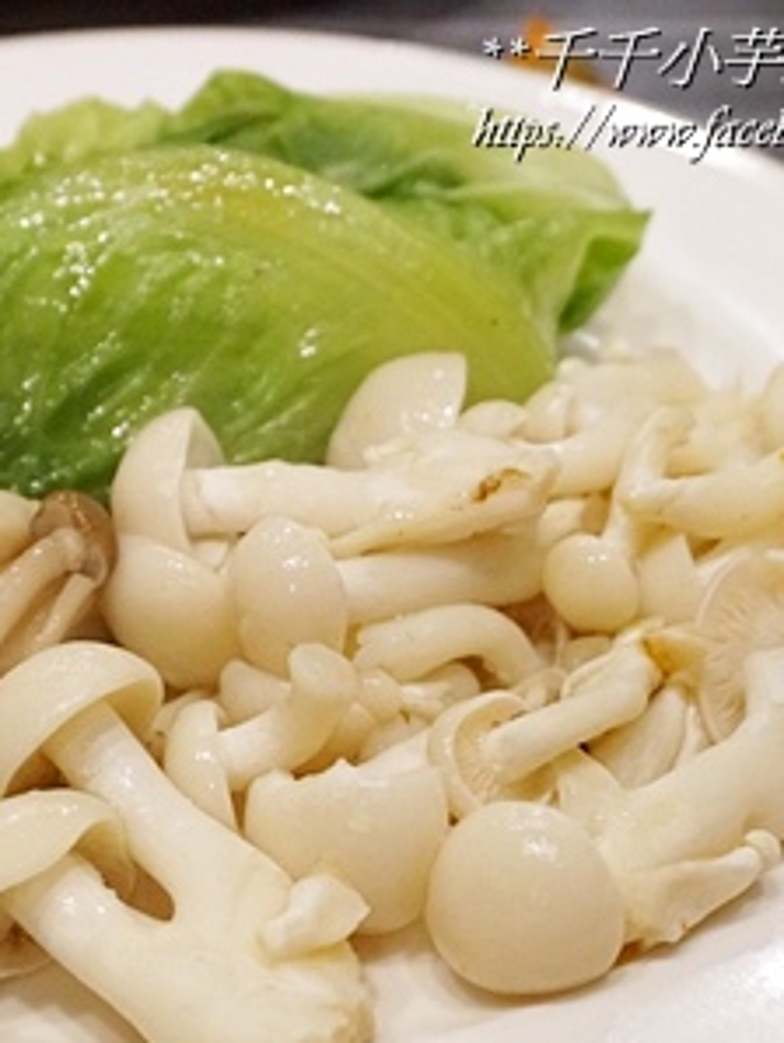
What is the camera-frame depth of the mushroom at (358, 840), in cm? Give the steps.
Edge pixels: (242, 828), (450, 828)
Physical size parallel to the image plane ≈ 2.4 cm
Size in the image = 450 - 242 = 208 px
Focal length ≈ 2410 px
Depth = focal length * physical size / size in the image = 2410 * 2.4 / 208 = 27.8 cm
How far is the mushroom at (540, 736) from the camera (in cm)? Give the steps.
Edge pixels: (441, 771), (660, 672)
Physical size parallel to the image plane ≈ 2.8 cm
Size in the image = sqrt((660 - 441)^2 + (771 - 672)^2) = 240 px
Depth = focal length * physical size / size in the image = 2410 * 2.8 / 240 = 28.1 cm
